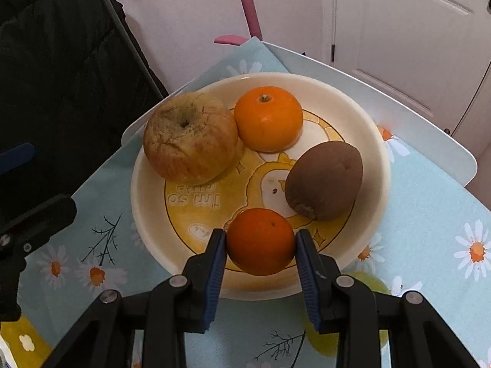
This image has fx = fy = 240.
farther of the small mandarin at (268, 113) and the wrinkled apple at (191, 132) = The small mandarin
Distance (the small mandarin at (268, 113), the wrinkled apple at (191, 132)) = 59 mm
true width of the kiwi at (323, 183) = 46 mm
